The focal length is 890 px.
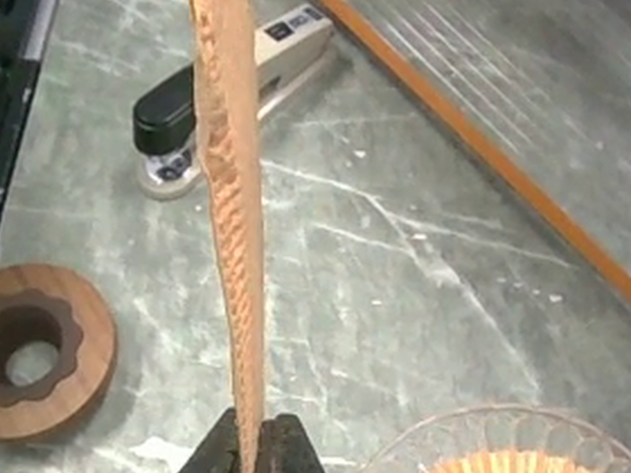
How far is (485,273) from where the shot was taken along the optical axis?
1.640ft

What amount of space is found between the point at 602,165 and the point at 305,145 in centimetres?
17.8

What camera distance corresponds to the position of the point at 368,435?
1.484 feet

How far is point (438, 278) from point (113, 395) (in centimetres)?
19.0

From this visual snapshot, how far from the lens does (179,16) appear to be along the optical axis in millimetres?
608

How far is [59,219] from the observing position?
1.728 ft

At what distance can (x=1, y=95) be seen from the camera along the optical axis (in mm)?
567

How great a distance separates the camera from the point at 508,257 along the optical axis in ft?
1.656

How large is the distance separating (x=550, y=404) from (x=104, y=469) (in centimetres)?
23.4

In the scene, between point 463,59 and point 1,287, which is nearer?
point 1,287

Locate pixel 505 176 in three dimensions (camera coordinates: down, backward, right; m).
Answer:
(-0.032, -0.503, 0.106)

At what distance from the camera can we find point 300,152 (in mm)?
546

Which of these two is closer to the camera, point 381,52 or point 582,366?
point 582,366

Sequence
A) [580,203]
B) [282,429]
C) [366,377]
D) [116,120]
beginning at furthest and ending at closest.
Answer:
[116,120] → [580,203] → [366,377] → [282,429]

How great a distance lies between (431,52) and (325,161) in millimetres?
107

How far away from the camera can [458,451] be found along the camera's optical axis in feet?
1.459

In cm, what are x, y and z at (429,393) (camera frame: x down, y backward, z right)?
(8.3, -46.4, 6.0)

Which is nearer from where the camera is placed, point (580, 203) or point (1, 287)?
point (1, 287)

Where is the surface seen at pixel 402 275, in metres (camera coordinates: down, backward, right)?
(0.023, -0.500, 0.049)

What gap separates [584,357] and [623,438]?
0.155 ft

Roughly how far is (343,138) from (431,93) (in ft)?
0.193

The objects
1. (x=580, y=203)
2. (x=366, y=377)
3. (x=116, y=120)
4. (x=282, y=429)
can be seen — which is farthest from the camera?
(x=116, y=120)

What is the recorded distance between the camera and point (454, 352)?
475mm
